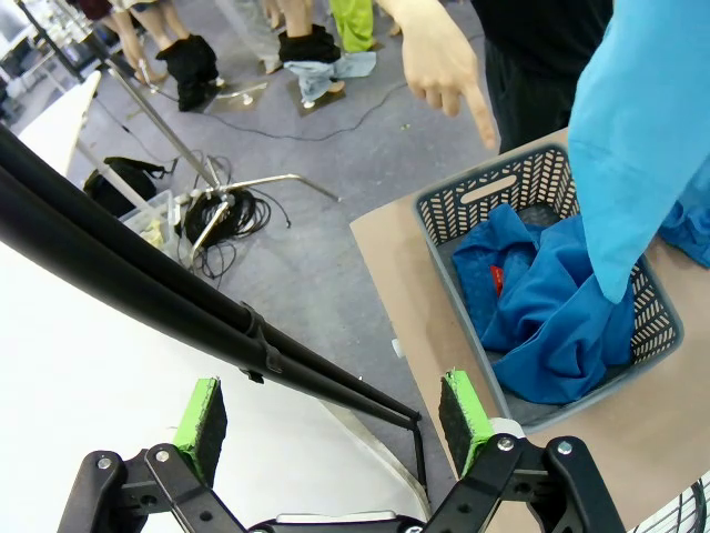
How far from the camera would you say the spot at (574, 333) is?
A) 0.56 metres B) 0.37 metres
B
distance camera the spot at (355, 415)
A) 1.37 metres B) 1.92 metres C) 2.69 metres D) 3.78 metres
A
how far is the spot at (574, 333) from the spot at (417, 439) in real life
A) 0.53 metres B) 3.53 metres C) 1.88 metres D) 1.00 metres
D
